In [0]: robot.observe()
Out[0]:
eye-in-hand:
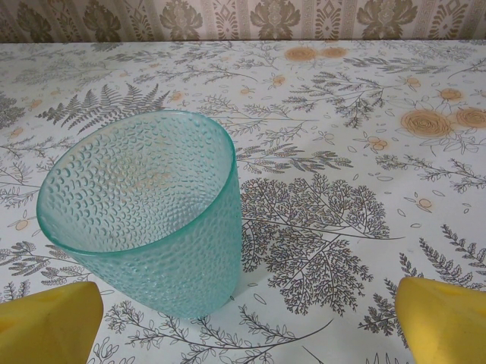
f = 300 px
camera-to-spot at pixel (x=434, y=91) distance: 0.290 m
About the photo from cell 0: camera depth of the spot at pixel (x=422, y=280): 0.084 m
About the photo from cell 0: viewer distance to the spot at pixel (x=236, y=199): 0.117 m
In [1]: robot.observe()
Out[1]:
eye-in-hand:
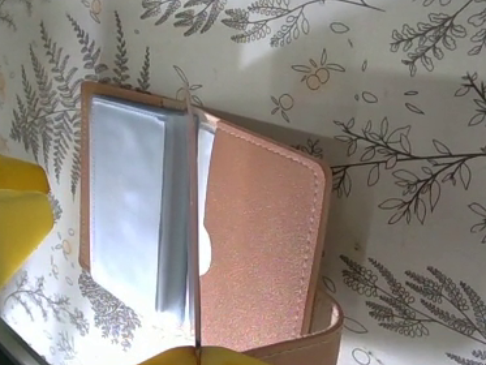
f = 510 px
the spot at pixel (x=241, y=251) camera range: 0.194 m
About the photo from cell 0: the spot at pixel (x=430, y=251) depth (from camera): 0.181 m
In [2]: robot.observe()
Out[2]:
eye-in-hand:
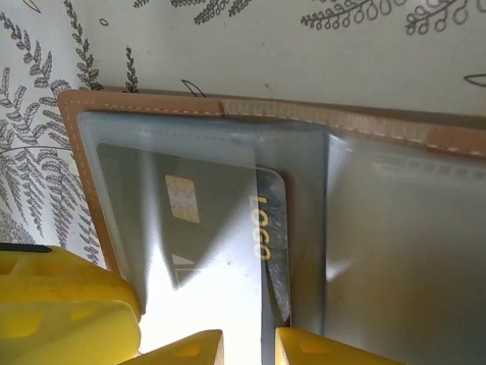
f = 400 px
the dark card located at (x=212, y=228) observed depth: 0.091 m
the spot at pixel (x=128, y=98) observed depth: 0.103 m
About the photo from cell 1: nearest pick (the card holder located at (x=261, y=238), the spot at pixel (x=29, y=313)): The card holder located at (x=261, y=238)
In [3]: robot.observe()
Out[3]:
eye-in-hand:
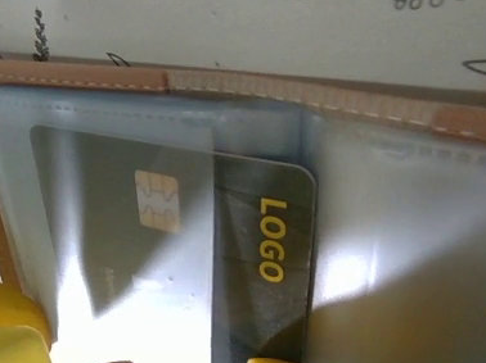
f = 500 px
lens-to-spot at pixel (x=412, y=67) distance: 0.070 m
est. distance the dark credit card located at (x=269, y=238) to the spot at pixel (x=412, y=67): 0.033 m
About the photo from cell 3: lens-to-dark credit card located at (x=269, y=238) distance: 0.083 m
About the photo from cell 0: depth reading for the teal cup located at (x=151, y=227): 0.177 m
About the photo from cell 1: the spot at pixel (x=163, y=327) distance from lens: 0.248 m
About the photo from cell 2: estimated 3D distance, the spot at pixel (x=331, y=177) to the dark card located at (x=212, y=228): 0.031 m
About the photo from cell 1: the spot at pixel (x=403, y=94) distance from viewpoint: 0.151 m
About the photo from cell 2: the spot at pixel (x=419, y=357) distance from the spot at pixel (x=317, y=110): 0.054 m
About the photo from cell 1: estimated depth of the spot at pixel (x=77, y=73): 0.261 m
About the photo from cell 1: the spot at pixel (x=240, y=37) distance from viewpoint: 0.186 m
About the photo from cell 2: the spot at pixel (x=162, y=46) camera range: 0.095 m
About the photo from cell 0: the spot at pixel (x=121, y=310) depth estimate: 0.178 m
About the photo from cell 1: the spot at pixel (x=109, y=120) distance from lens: 0.218 m
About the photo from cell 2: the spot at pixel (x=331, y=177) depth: 0.076 m
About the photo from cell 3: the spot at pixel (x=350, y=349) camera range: 0.086 m
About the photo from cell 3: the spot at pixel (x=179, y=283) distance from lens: 0.096 m
